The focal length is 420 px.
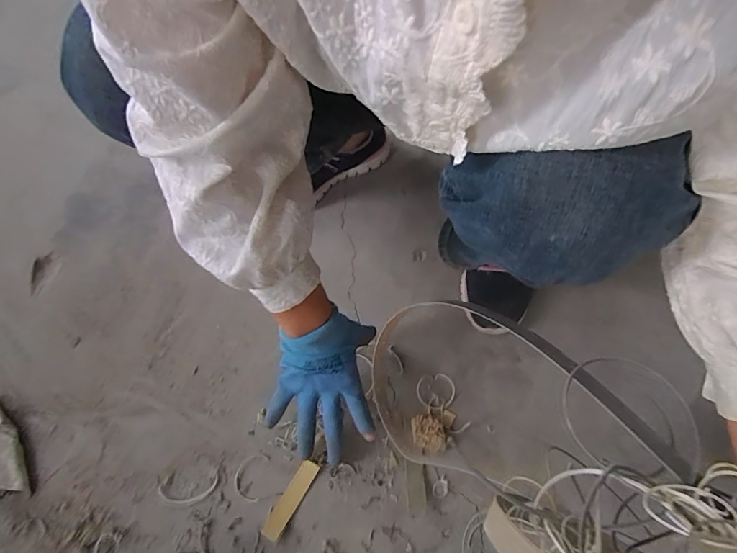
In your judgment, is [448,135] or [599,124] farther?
[448,135]

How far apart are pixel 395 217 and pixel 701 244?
1.571 feet

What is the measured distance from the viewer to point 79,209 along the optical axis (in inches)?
28.78

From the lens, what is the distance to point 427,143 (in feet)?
0.90

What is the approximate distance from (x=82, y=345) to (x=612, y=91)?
686 millimetres

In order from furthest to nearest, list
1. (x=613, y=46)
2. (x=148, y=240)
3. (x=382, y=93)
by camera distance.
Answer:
1. (x=148, y=240)
2. (x=382, y=93)
3. (x=613, y=46)

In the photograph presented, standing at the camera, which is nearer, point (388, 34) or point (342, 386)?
point (388, 34)

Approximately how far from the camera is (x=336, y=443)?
0.51 m

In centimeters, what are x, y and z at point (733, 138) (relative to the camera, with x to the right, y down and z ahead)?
(20.5, -7.7, 22.8)

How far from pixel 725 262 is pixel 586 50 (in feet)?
0.61

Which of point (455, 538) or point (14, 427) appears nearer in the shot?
point (455, 538)

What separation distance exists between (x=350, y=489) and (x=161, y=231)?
489 millimetres

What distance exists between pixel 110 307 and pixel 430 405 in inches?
18.99

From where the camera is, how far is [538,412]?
0.53 meters

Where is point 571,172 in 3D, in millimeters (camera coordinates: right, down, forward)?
(111, -57, 225)

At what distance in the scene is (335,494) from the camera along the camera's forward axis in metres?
0.51

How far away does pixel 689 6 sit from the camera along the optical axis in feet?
0.53

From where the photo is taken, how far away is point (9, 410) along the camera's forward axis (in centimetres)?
56.1

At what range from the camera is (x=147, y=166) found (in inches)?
30.30

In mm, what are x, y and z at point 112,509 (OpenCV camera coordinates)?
(-297, 272, 509)

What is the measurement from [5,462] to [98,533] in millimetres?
146

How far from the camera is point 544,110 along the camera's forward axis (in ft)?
0.70

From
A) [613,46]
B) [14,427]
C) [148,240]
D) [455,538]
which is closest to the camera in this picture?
[613,46]
